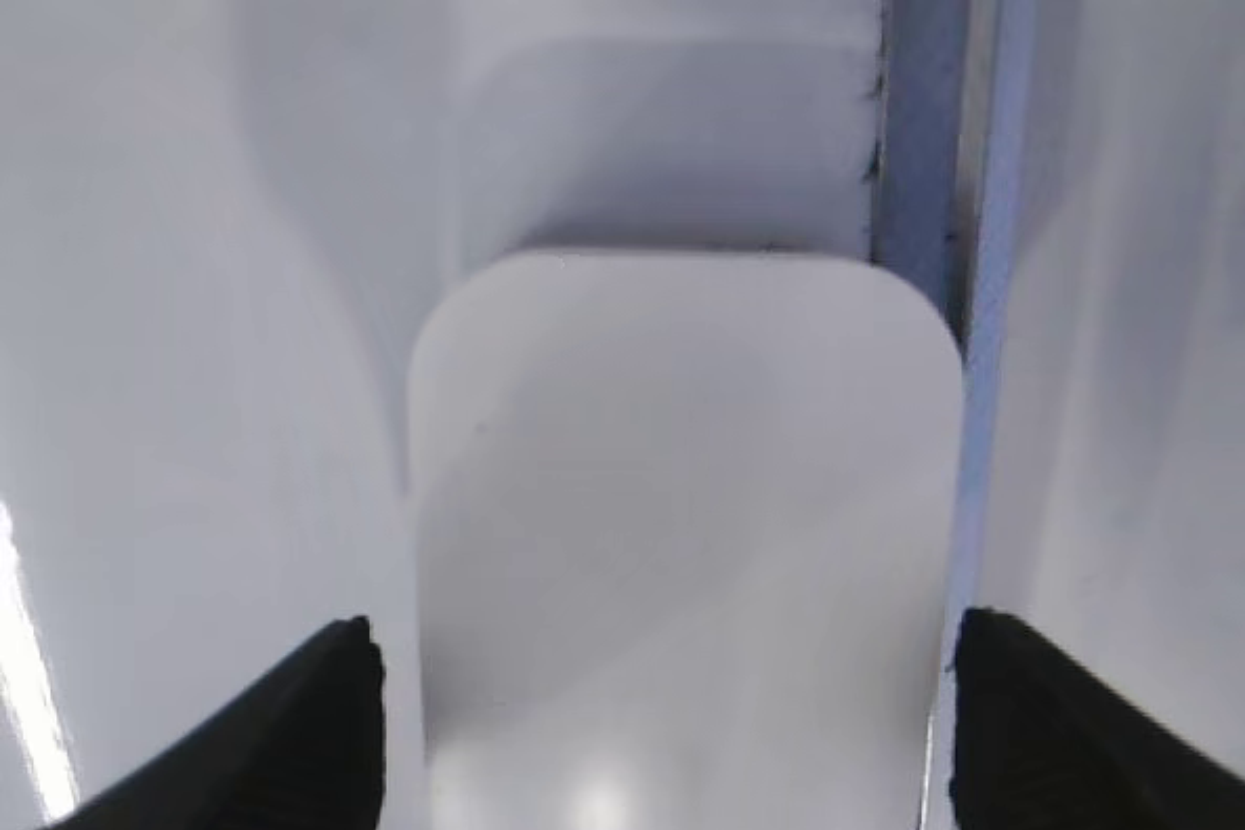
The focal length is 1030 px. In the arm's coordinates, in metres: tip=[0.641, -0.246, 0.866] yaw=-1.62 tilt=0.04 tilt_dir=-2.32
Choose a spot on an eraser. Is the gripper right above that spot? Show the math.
Eraser: pixel (683, 570)
Where the gripper would land: (666, 681)
Error right in the image ≈ 0.002 m
Error up in the image ≈ 0.015 m
Image right, in the arm's axes = (cos(yaw), sin(yaw)) = (cos(-1.62), sin(-1.62)) = (-0.049, -0.999)
Image up, in the arm's axes = (-sin(yaw), cos(yaw)) = (0.999, -0.049)
Move = error right × image right + error up × image up = 0.002 × (-0.049, -0.999) + 0.015 × (0.999, -0.049) = (0.015, -0.003) m
Target = tip + move = (0.641, -0.246) + (0.015, -0.003) = (0.656, -0.249) m
Distance to move = √(0.015² + (-0.003)²) = 0.015 m
Lined up (within 0.02 m)? 0.015 < 0.02, so yes
